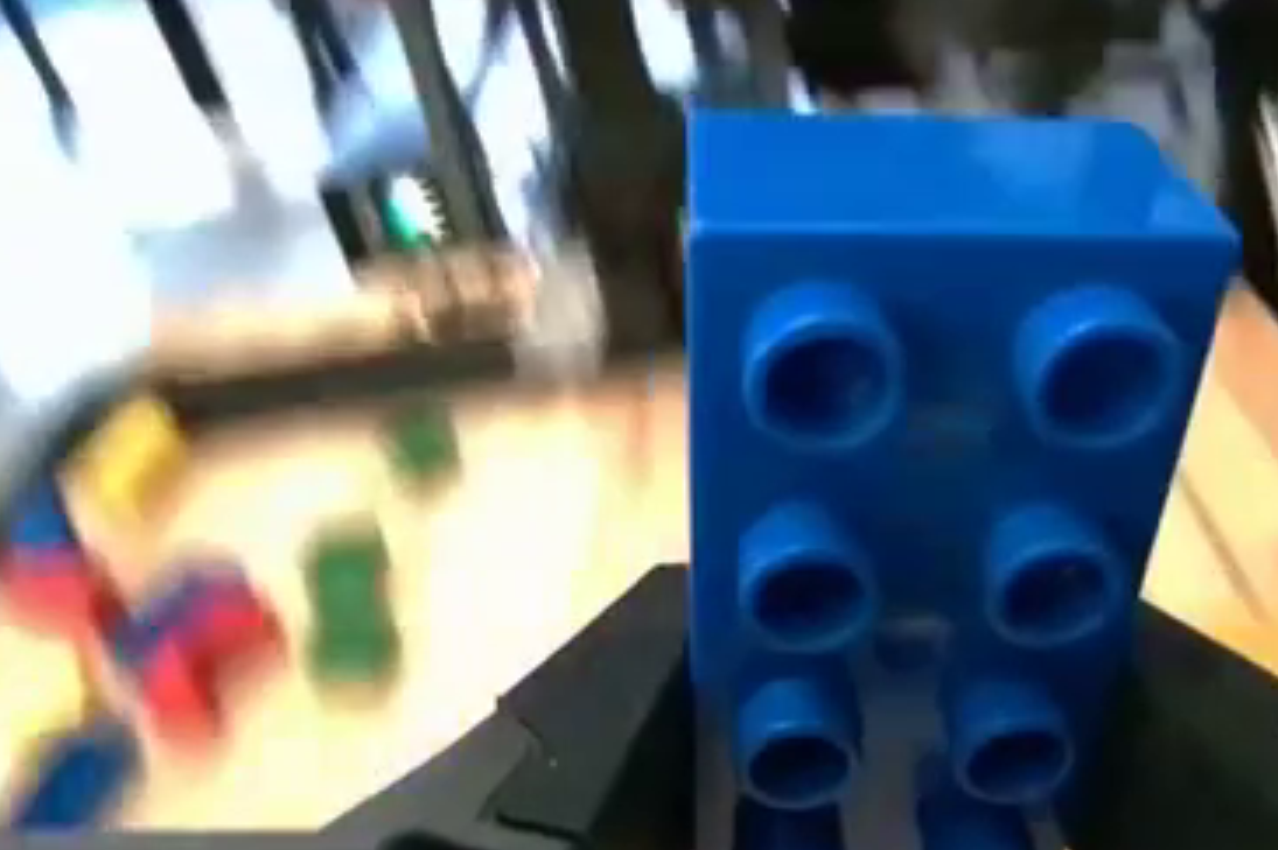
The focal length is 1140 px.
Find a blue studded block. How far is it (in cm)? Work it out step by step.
Location: (926, 452)
Edge pixels: (691, 521), (1157, 521)
Size in the image = 1157 - 691 = 466 px
Real size ≈ 3.1 cm
Distance from the camera = focal length · real size / size in the image = 1140 · 3.1 / 466 = 7.6 cm
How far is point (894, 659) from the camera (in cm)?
8.3
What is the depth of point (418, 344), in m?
0.739
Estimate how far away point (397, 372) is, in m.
0.714
